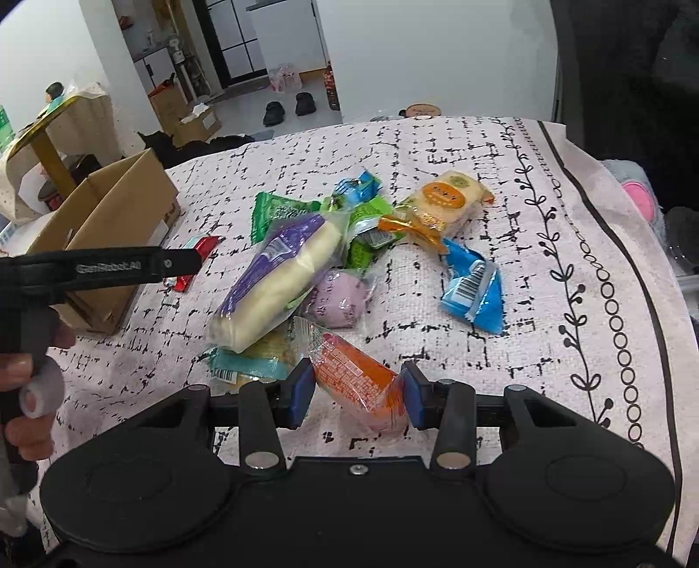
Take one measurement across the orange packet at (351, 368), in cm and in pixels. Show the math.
Actual size ≈ 2.3 cm
Edges: (332, 397), (362, 352)
Size in the image = √((362 − 332)² + (397 − 352)²) = 54 px
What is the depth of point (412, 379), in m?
0.111
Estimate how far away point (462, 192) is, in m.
0.233
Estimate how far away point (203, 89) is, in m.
2.515
